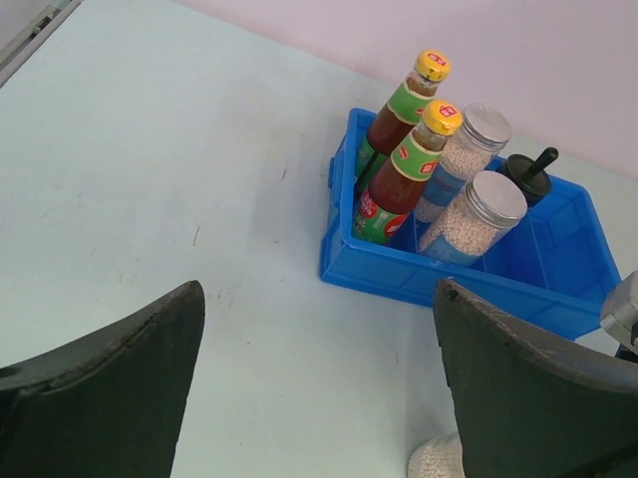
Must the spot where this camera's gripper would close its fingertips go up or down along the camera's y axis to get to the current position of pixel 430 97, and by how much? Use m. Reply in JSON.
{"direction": "up", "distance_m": 0.157}

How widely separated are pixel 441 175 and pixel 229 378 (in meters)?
0.311

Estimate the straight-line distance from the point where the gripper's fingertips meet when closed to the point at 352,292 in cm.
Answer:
31.8

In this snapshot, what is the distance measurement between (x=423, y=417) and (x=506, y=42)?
1.811 ft

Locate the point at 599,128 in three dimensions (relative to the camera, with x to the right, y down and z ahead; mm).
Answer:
(488, -191, 734)

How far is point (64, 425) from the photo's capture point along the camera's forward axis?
6.8cm

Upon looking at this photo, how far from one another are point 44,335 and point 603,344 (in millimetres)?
623

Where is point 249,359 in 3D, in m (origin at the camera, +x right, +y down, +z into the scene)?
(-0.063, 0.110, 0.388)

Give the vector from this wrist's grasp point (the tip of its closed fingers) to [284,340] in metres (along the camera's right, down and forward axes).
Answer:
(-0.033, 0.078, 0.259)

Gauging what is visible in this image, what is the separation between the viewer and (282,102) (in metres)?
0.596

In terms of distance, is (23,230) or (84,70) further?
(84,70)

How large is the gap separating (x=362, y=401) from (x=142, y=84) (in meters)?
0.451

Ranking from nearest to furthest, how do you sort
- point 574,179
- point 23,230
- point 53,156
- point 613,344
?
point 23,230
point 53,156
point 613,344
point 574,179

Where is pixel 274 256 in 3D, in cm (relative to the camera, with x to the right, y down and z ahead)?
(-4.7, 1.9, 45.6)

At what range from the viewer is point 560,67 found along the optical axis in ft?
2.154

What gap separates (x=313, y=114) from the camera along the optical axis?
603 millimetres

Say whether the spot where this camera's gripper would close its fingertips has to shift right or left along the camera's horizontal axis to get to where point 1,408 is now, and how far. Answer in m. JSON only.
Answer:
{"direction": "left", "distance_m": 0.040}

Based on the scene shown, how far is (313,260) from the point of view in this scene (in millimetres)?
468

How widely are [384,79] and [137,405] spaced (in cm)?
70.0

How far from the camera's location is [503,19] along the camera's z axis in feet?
2.005

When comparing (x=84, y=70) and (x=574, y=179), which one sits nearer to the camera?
(x=84, y=70)

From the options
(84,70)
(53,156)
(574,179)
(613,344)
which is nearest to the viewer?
(53,156)

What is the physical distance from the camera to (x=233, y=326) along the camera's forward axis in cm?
40.0

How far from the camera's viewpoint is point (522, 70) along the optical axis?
0.668 m

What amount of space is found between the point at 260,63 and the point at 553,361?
2.070 feet

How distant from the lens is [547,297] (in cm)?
43.3
